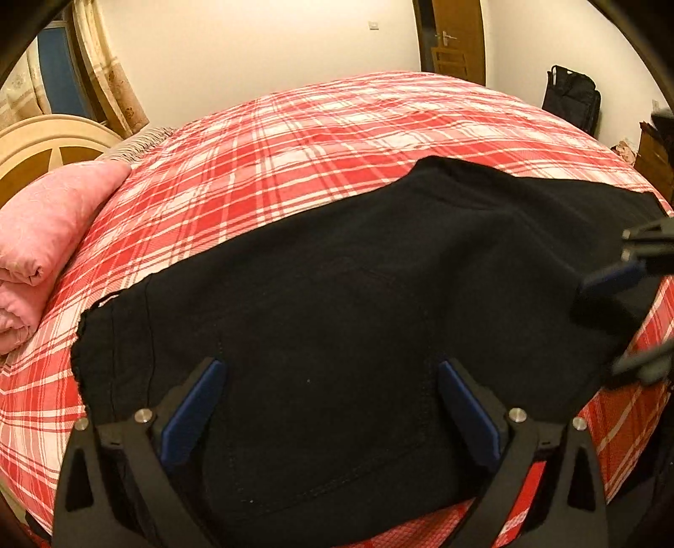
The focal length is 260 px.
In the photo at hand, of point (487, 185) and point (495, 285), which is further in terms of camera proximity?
point (487, 185)

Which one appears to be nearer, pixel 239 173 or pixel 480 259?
pixel 480 259

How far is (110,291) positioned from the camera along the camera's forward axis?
8.08 inches

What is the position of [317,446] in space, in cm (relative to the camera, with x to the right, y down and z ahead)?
(-0.5, 6.6, 9.3)

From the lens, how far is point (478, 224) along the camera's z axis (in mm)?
150

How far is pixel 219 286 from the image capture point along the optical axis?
151 mm

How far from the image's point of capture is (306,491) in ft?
0.263

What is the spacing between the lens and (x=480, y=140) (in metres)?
0.297

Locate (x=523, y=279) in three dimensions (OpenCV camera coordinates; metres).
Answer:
(0.121, -0.005, 0.128)

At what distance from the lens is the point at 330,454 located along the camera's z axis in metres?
0.091

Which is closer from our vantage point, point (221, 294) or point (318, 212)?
point (221, 294)

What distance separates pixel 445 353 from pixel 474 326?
23mm

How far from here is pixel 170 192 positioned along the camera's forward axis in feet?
1.114

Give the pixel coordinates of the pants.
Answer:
[337,303]

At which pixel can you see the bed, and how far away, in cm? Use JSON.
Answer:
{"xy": [295, 138], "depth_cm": 37.2}

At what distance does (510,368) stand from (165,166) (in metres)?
0.675

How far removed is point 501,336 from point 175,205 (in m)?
0.382

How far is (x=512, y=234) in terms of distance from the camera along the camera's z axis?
5.65 inches

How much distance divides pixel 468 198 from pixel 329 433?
7.51 inches
